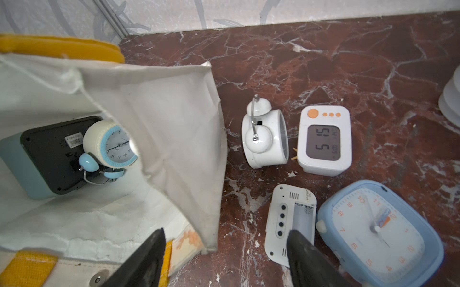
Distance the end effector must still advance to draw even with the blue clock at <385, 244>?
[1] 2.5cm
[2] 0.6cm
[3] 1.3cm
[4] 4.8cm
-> [4] 4.8cm
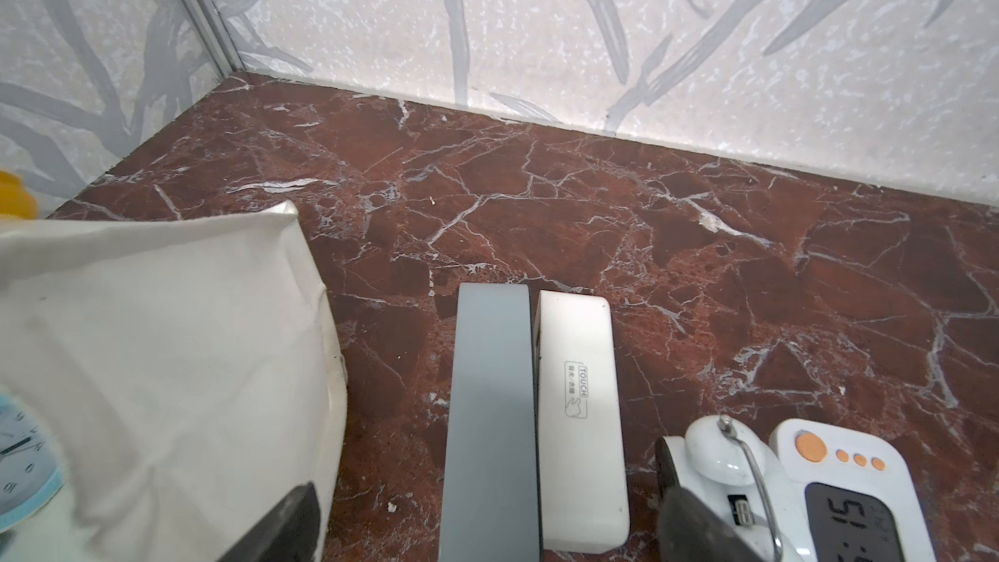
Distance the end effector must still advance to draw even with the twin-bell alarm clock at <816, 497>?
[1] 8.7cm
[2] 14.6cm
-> [1] 8.7cm
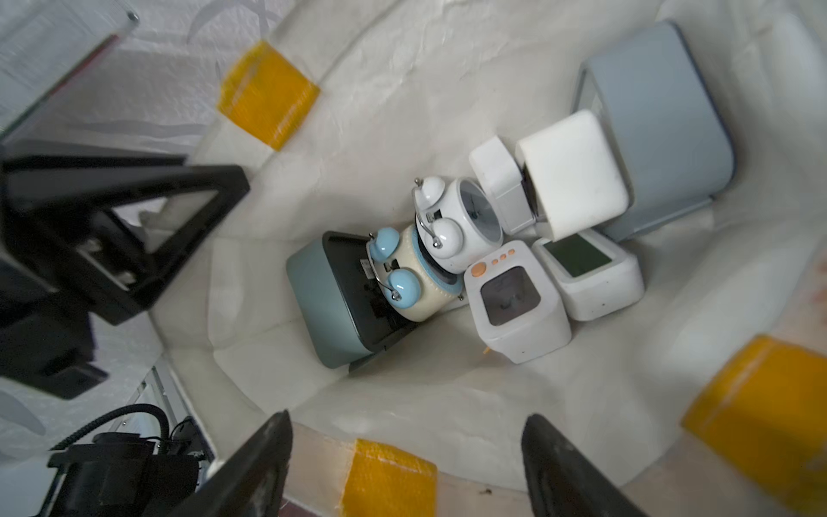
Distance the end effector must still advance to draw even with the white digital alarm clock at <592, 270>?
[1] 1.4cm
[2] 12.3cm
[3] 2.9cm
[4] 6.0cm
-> [2] 12.3cm
